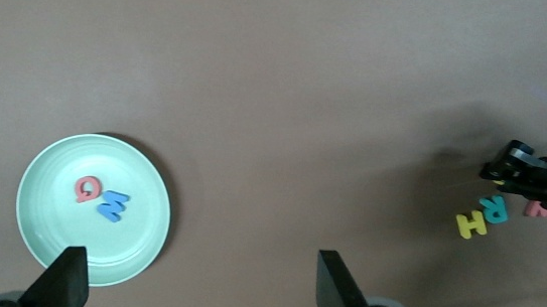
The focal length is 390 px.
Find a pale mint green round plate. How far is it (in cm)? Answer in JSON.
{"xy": [122, 248], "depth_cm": 51.8}
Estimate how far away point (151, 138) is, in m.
0.514
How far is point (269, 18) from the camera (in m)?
0.500
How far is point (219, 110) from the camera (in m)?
0.509
